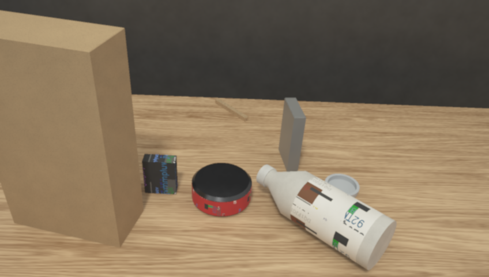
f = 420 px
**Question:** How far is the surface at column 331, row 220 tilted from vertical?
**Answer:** 35°.

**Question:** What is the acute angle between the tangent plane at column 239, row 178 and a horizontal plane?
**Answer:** 0°.

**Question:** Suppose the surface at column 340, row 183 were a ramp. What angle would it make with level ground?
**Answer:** 0°.

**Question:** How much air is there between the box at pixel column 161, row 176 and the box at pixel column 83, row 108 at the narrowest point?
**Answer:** 3.4 centimeters.

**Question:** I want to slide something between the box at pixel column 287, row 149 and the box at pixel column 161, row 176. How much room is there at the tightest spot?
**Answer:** 17.3 centimeters.

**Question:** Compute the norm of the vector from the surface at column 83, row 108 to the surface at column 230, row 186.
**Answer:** 23.5 centimeters.

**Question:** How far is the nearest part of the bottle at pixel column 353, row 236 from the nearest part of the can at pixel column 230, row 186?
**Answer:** 0.6 centimeters.

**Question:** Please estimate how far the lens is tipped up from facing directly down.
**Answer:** 56°.

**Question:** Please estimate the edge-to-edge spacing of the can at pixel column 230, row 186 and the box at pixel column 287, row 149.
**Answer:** 7.9 centimeters.

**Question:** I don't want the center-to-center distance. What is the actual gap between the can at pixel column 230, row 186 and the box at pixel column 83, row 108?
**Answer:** 6.8 centimeters.

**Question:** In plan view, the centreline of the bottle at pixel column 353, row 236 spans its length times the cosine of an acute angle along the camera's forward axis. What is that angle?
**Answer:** 49°.

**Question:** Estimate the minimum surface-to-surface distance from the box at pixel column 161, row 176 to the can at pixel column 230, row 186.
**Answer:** 2.3 centimeters.

